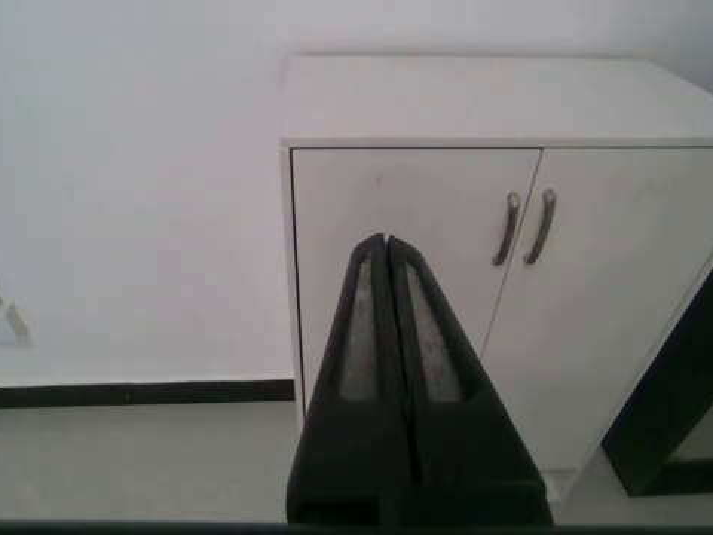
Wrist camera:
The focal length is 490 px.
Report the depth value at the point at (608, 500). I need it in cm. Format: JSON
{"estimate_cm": 109.6}
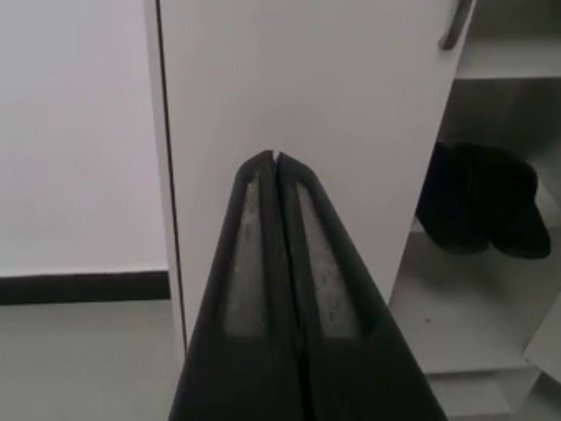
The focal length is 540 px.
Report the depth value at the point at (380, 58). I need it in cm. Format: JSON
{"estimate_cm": 48.1}
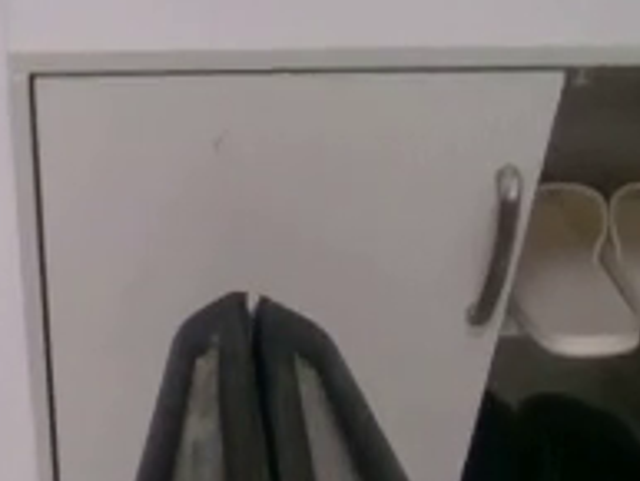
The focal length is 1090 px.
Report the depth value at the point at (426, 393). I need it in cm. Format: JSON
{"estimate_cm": 67.3}
